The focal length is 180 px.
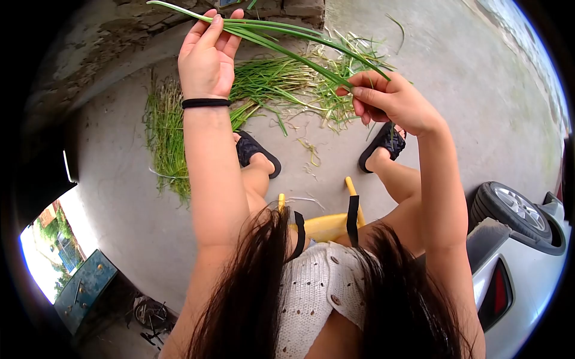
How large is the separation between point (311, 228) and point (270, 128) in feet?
1.338

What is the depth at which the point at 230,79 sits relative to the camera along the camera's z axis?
17.6cm

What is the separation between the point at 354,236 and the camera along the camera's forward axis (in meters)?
0.443

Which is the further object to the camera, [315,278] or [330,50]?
[330,50]

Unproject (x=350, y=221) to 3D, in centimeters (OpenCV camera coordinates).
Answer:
(14.8, 11.4, 47.1)

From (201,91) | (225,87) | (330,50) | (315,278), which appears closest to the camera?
(201,91)

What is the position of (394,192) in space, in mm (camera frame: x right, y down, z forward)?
(255, 34, 423)

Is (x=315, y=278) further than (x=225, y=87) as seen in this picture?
Yes

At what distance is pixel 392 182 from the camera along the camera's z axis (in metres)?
0.437

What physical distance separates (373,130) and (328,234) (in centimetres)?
43.2

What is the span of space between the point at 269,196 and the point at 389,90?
70.2 cm

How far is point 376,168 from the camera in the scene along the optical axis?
0.565 m

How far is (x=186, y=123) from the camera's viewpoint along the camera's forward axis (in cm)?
16.4

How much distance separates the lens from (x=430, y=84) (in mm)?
541

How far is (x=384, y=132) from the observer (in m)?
0.609

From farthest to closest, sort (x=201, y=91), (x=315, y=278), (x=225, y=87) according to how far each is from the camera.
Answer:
(x=315, y=278) > (x=225, y=87) > (x=201, y=91)

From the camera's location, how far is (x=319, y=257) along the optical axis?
27.8 cm

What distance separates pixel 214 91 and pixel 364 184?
0.715 metres

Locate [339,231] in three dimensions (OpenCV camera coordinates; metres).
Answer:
(0.136, 0.163, 0.547)

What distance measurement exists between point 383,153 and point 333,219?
28.9cm

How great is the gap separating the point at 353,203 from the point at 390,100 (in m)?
0.417

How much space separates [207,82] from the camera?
0.486 ft
